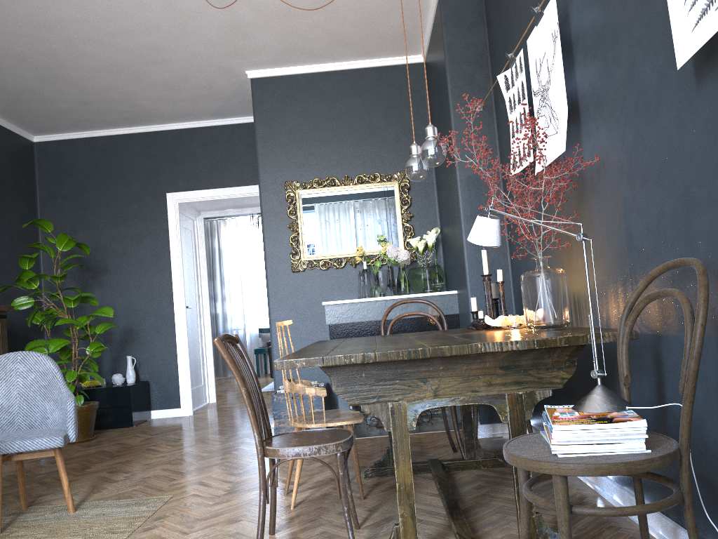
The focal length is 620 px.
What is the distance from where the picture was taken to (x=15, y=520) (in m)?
3.00

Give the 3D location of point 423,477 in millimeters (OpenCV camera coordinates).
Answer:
(329, 1004, 3152)

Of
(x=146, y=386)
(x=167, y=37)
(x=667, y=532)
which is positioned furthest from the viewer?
(x=146, y=386)

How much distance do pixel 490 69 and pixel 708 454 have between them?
3.04m

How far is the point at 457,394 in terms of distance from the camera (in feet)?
6.77

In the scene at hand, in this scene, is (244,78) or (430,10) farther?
(244,78)

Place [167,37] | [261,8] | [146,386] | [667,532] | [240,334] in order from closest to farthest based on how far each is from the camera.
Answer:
[667,532], [261,8], [167,37], [146,386], [240,334]

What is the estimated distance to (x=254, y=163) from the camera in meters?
6.43

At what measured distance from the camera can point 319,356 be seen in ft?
6.29

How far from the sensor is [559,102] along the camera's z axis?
8.35 ft

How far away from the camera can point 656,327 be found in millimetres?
2061

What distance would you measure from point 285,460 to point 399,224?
3247mm

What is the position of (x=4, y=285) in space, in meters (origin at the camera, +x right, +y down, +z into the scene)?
(-3.28, 0.05, 5.75)

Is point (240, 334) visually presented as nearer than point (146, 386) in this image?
No

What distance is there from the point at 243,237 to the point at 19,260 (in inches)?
227

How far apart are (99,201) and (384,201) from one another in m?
3.16

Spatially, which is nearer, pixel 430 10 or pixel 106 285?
pixel 430 10

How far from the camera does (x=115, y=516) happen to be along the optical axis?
2.92 meters

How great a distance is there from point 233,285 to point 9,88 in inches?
236

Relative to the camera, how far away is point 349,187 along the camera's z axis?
5212mm

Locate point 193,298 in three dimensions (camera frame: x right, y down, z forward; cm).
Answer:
(-186, 21, 697)

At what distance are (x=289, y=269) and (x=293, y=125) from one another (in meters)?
1.22

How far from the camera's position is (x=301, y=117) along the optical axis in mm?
5290
